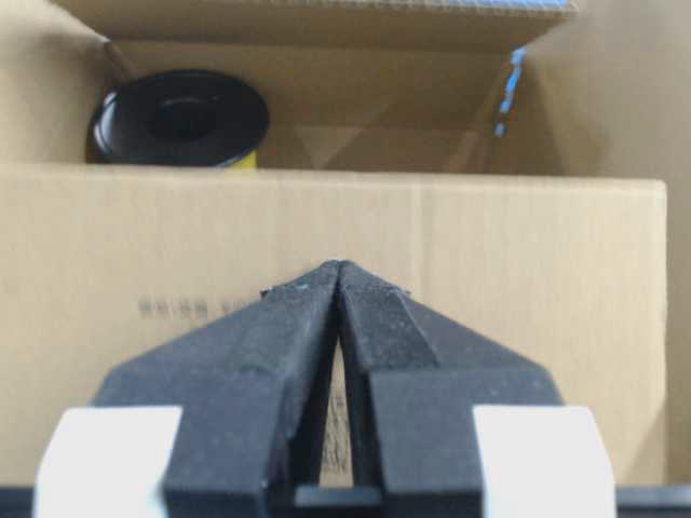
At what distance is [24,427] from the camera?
6.07 inches

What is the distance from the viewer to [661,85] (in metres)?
0.236

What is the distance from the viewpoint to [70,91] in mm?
304

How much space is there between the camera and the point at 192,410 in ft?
0.233

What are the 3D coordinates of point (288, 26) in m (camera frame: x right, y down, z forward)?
(-0.019, -0.099, 0.296)

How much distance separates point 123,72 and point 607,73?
0.737 feet

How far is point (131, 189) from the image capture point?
147 millimetres

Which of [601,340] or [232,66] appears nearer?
[601,340]

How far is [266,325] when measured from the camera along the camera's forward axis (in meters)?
0.100

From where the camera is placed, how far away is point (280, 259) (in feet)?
0.484

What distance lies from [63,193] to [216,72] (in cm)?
19.9

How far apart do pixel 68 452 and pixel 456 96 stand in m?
0.323

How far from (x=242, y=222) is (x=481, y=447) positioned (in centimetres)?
9.2

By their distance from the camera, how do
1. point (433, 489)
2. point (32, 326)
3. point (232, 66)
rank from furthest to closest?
1. point (232, 66)
2. point (32, 326)
3. point (433, 489)

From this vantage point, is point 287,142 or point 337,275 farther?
point 287,142

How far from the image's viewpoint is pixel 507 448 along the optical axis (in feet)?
0.219

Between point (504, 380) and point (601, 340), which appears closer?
point (504, 380)

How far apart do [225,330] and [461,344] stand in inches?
1.28

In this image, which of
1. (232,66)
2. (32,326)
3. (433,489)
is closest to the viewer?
(433,489)

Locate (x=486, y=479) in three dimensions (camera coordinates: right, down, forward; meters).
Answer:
(0.014, 0.021, 0.064)

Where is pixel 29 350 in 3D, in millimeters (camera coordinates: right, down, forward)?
(-66, 21, 149)

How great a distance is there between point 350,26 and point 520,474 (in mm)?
259

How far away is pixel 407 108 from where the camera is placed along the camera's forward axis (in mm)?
365
